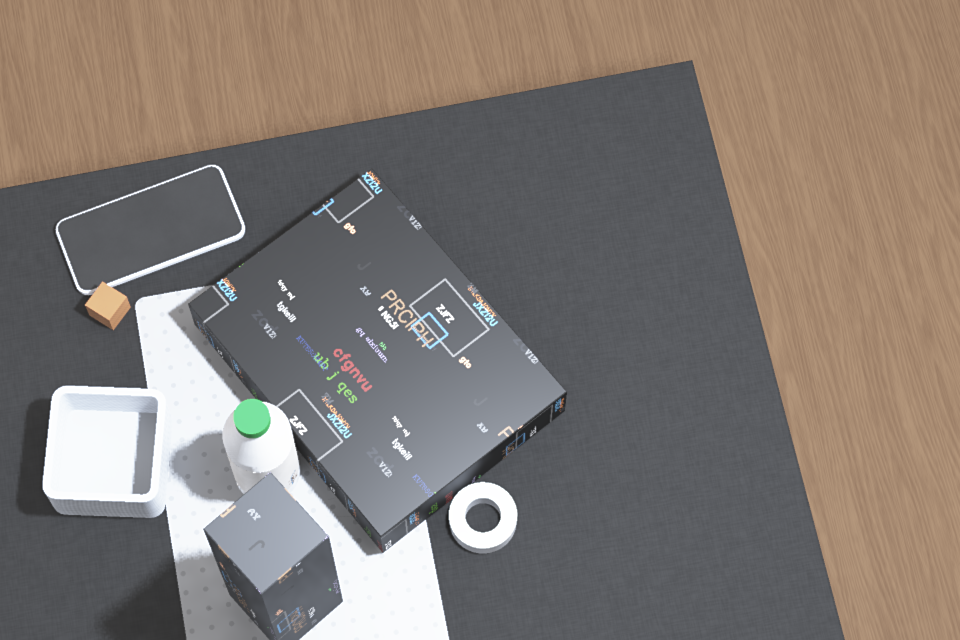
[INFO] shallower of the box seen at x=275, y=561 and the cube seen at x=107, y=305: box
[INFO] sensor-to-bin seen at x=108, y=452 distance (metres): 2.1
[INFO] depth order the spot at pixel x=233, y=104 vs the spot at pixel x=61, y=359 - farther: spot at pixel x=233, y=104
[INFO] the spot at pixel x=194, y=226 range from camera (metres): 2.2
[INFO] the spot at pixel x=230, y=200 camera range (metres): 2.2
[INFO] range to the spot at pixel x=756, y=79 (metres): 3.3
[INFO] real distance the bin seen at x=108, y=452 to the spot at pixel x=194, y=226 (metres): 0.2
